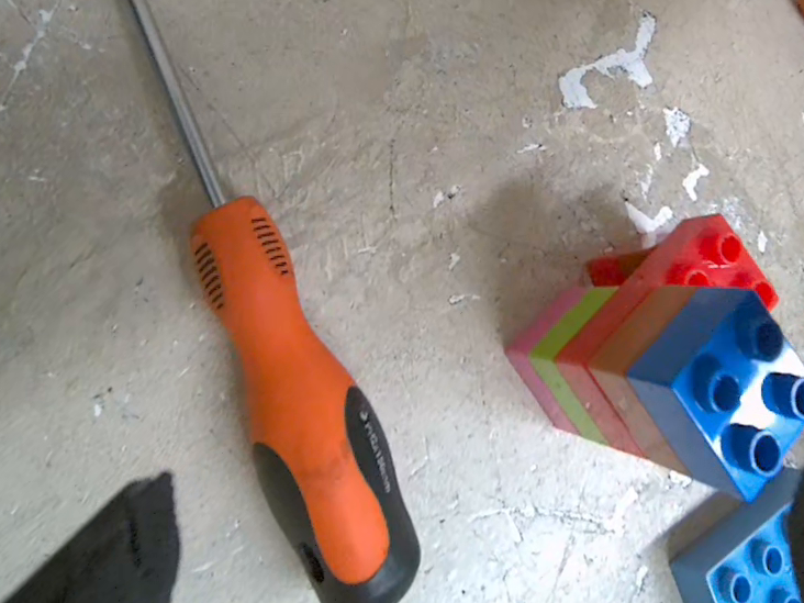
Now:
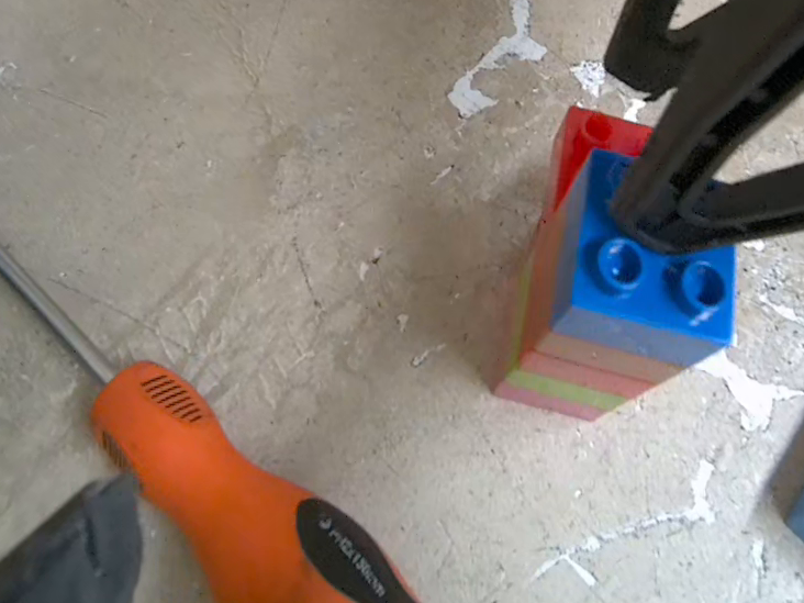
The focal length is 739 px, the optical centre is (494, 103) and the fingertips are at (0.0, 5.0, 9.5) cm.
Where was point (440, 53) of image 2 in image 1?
[568, 35]
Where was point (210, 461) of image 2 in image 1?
[286, 316]
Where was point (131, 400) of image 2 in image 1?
[239, 232]
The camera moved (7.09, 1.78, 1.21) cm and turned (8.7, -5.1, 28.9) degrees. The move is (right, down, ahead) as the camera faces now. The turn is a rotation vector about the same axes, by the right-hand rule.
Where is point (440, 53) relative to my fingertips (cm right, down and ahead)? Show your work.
In image 1: (568, 35)
Lens distortion: small
With the camera's turn undone = (568, 35) rotated by (-8.7, 5.1, -28.9) degrees = (617, 99)
Disparity in x = 617 - 440 = 177 px
Pixels from centre = 617 - 494 = 123 px
Depth = (focal length × move right - pixels from centre × move ahead) / disparity = (739 × 7.09 - 123 × 1.21) / 177 = (5239.51 - 148.83) / 177 = 5090.68 / 177 = 28.8 cm
Right of the camera = (x - centre x) × depth / focal length = (440 - 494) × 28.8 / 739 = -2.1 cm
Down from the camera = (y - centre y) × depth / focal length = (53 - 103) × 28.8 / 739 = -1.9 cm
Offset = (right, down, depth) - fingertips = (-2.1, -1.9, 28.8) - (0.0, 5.0, 9.5) = (-2.1, -6.9, 19.3) cm
Between the fingers? no
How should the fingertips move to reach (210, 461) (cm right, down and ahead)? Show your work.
In image 1: (286, 316)
Lens distortion: small
With the camera's turn undone = (286, 316) rotated by (-8.7, 5.1, -28.9) degrees = (504, 499)
Disparity in x = 504 - 210 = 294 px
Pixels from centre = 504 - 494 = 10 px
Depth = (focal length × move right - pixels from centre × move ahead) / disparity = (739 × 7.09 - 10 × 1.21) / 294 = (5239.51 - 12.1) / 294 = 5227.41 / 294 = 17.8 cm
Right of the camera ≈ -6.8 cm
Down from the camera ≈ 8.1 cm
Offset = (right, down, depth) - fingertips = (-6.8, 8.1, 17.8) - (0.0, 5.0, 9.5) = (-6.8, 3.1, 8.3) cm
Between the fingers? no
